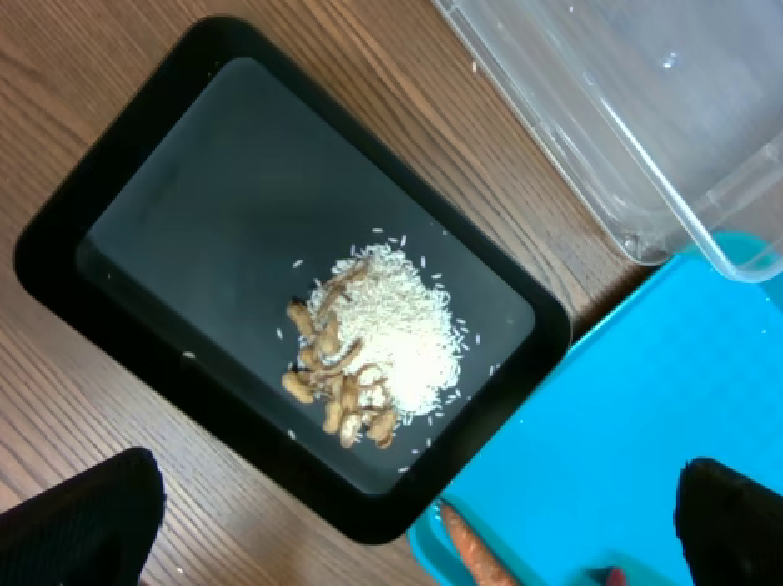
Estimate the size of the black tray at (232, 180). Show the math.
Actual size ~ 27.1 cm
Edge pixels: (107, 131), (478, 448)
Size in the image = sqrt((478 - 107)**2 + (448 - 131)**2) = 488 px
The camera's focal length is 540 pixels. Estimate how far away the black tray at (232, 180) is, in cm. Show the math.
Distance = focal length * actual size / size in the image = 540 * 27.1 / 488 = 30.0 cm
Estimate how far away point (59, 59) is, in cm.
31.5
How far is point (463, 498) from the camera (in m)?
0.36
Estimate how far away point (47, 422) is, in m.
0.34
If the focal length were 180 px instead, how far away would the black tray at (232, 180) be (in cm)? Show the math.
Distance = focal length * actual size / size in the image = 180 * 27.1 / 488 = 10.0 cm
